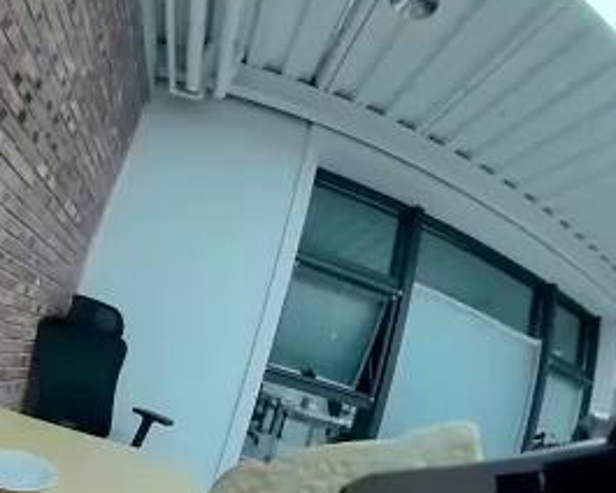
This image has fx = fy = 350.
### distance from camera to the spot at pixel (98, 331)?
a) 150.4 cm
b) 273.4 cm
a

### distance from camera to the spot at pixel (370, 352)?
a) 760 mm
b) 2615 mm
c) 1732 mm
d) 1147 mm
b

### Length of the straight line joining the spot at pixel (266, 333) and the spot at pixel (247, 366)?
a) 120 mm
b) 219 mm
b

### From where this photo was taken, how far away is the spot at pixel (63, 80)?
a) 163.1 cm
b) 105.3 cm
b

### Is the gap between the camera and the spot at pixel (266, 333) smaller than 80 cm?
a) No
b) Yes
a

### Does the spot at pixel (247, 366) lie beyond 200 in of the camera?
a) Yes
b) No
b

